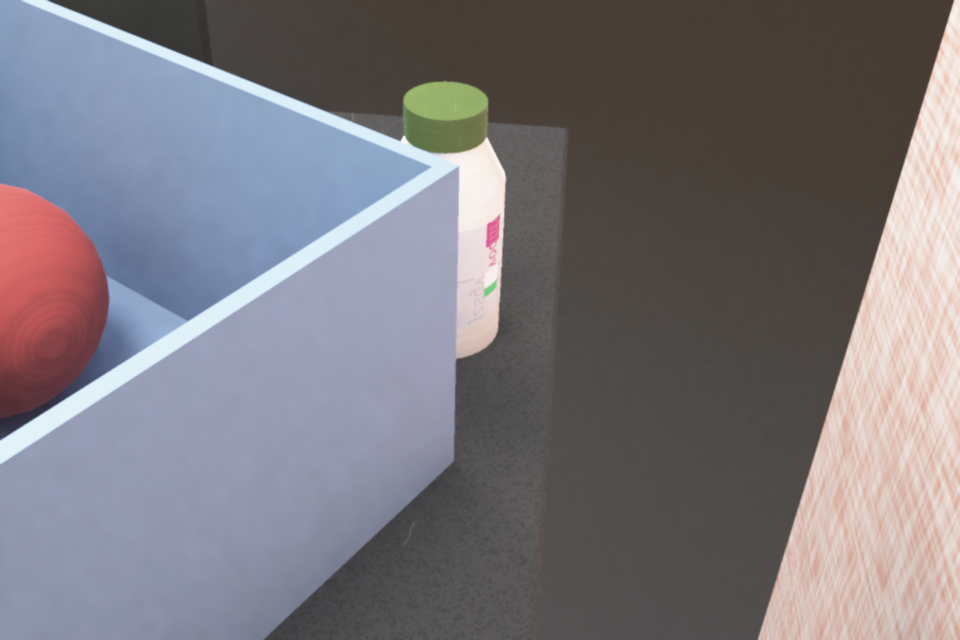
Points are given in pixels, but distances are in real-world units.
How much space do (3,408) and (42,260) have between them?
5.3 centimetres

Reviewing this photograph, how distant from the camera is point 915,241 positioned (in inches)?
22.23

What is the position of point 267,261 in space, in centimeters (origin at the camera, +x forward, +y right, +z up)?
(38.5, -7.5, 2.1)

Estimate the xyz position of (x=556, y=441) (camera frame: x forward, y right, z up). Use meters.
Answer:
(1.398, 0.098, -0.156)

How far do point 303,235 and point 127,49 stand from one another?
0.089 m

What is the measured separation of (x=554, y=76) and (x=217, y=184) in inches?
76.11

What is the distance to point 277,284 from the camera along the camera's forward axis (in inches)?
10.43

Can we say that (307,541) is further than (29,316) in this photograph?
No

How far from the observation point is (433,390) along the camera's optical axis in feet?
1.158

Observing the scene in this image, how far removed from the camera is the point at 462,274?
406 millimetres

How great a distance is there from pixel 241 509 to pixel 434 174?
0.106m

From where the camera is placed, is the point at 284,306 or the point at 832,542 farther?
the point at 832,542

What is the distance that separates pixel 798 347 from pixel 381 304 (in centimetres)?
134.9

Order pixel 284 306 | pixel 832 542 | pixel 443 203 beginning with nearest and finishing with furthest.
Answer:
pixel 284 306 < pixel 443 203 < pixel 832 542

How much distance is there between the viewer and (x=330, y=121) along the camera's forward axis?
331 mm

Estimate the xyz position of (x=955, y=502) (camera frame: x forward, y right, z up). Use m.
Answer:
(0.484, 0.212, -0.081)

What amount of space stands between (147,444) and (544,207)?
0.304m

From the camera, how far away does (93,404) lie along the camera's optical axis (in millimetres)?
230

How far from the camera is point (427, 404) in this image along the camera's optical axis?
35.3 cm

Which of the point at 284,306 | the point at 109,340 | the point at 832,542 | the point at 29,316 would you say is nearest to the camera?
the point at 284,306

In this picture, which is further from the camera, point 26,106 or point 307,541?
point 26,106

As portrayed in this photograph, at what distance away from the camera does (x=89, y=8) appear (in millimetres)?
1669

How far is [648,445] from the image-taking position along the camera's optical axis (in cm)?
139.7
